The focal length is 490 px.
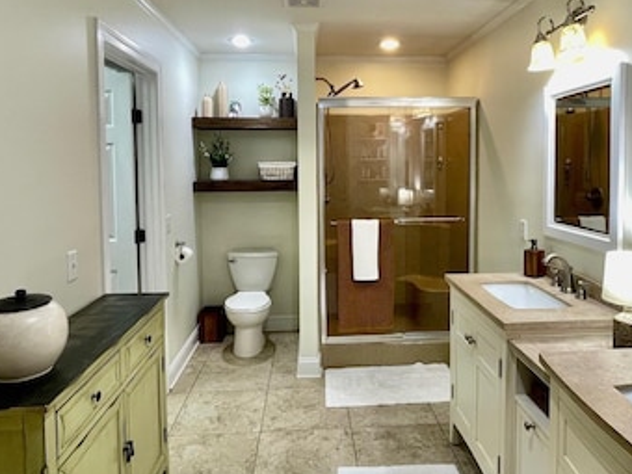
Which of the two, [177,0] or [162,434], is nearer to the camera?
[162,434]

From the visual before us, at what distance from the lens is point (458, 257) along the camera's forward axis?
3862 millimetres

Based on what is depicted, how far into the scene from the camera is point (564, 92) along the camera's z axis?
235cm

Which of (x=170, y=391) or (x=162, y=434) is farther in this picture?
(x=170, y=391)

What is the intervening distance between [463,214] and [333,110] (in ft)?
4.25

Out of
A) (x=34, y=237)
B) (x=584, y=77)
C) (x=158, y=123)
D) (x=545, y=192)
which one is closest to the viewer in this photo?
(x=34, y=237)

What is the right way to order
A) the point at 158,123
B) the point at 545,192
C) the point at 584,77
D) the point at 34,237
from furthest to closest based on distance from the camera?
the point at 158,123 → the point at 545,192 → the point at 584,77 → the point at 34,237

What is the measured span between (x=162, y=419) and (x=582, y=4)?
2.71m

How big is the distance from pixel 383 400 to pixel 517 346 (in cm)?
159

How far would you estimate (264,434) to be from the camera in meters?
2.92

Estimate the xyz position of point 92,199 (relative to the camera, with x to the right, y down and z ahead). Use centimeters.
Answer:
(-101, -18, 230)

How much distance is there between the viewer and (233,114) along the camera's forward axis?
4.27m

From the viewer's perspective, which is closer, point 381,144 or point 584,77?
point 584,77

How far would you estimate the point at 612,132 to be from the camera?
1.98 m

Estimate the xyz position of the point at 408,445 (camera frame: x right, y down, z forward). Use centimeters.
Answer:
(51, 110, 277)

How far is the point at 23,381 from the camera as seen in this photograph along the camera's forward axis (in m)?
1.47

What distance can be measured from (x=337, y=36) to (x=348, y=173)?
3.47ft

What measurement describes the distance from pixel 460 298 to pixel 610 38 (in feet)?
4.63

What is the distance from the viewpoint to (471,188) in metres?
3.74

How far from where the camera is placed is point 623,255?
5.77 feet

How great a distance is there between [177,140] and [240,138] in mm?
812

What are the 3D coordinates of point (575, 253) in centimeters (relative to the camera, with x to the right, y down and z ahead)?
(129, 7, 239)

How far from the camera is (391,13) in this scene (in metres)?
3.07
